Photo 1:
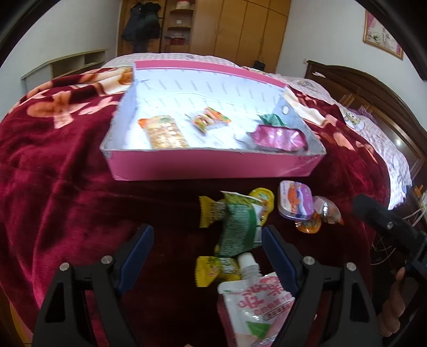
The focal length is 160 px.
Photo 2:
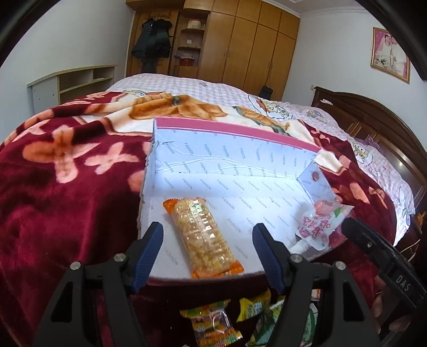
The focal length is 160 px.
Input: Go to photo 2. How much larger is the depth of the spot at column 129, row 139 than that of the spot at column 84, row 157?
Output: 5.6cm
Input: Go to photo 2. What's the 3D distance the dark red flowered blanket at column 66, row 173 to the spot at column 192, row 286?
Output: 25.4cm
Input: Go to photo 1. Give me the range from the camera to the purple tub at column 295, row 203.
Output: 17.5cm
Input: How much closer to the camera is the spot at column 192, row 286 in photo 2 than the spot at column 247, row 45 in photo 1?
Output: 185.2cm
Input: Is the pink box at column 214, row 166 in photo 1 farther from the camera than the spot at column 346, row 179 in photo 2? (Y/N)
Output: N
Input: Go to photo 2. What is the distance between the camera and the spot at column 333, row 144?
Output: 62.6cm
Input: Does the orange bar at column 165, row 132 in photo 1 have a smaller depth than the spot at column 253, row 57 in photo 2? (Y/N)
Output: Y
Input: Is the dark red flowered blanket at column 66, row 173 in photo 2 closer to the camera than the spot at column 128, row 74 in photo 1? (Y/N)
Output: Y
